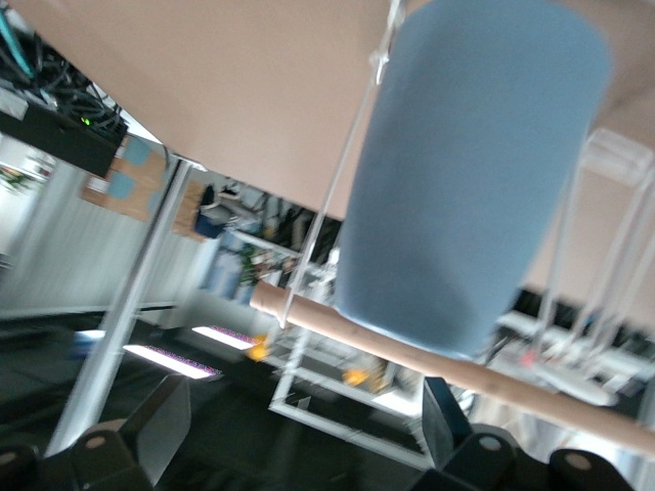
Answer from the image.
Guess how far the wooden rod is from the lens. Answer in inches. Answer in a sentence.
Its depth is about 7.3 inches.
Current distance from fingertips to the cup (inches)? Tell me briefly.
4.3 inches in a straight line.
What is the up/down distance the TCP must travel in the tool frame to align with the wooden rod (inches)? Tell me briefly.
Estimate: 0.4 inches down.
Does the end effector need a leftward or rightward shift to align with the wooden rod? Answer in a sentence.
I'm going with right.
